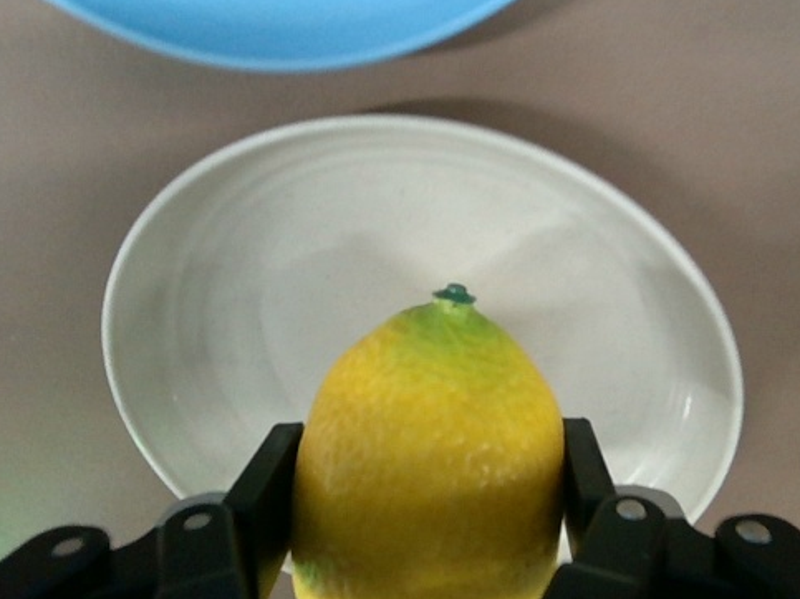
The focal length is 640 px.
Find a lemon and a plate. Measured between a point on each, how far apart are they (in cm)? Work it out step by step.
Lemon: at (428, 477), depth ~ 12.2 cm
Plate: at (313, 229), depth ~ 19.1 cm
Gap in the image plane ~ 6.0 cm
Depth gap = 19.1 - 12.2 = 6.9 cm
Straight-line distance = sqrt(gap in the image plane**2 + depth gap**2) = sqrt(6.0**2 + 6.9**2) = 9.1 cm
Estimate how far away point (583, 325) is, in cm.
19.2
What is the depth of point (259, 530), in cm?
12.1
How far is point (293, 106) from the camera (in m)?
0.184
